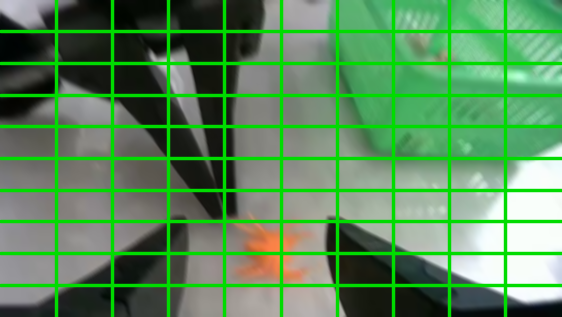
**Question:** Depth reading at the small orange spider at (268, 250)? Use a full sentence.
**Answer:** From the look of it, the small orange spider at (268, 250) is 13.4 cm from the camera.

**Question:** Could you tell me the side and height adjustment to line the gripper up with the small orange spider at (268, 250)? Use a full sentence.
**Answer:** Aiming the tool tip at the small orange spider at (268, 250) without moving forward requires 0.4 cm to the right and 1.8 cm down.

